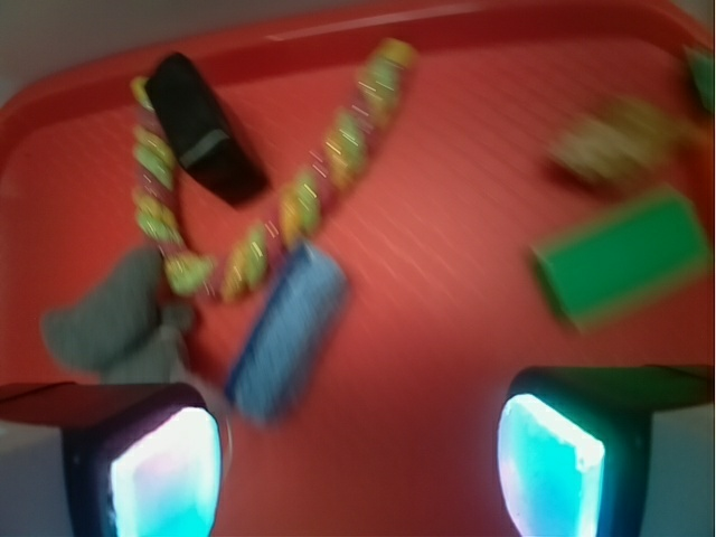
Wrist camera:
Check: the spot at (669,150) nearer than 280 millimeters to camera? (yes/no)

Yes.

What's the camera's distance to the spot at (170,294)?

184 millimeters.

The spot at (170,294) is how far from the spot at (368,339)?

101 millimeters.

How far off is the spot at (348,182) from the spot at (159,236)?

100 millimeters.

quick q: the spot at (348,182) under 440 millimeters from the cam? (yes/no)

Yes.

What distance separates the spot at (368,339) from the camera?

174 millimeters.

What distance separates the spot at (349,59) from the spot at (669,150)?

159 millimeters.

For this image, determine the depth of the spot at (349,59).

188 millimeters.

